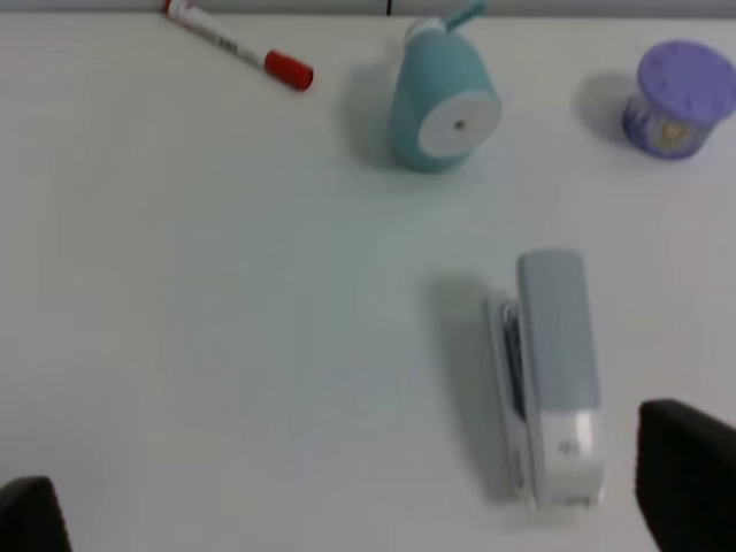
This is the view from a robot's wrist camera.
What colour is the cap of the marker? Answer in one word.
Red
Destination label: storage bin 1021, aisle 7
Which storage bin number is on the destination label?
The storage bin number is 1021.
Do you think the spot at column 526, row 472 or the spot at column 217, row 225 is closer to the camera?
The spot at column 526, row 472 is closer.
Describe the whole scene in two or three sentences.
A white surface holds a grey and white stapler, a teal object with a round white face and a handle, a small purple container, and a white marker with a red cap. Dark gripper fingers show at the lower left and lower right edges.
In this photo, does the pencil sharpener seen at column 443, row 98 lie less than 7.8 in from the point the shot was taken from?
no
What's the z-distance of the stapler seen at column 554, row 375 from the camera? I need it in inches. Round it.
The depth is 14 in.
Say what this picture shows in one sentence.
The picture shows a few stationery items spread out on a white surface, seen from a camera near a gripper.
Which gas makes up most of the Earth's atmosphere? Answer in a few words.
Nitrogen gas
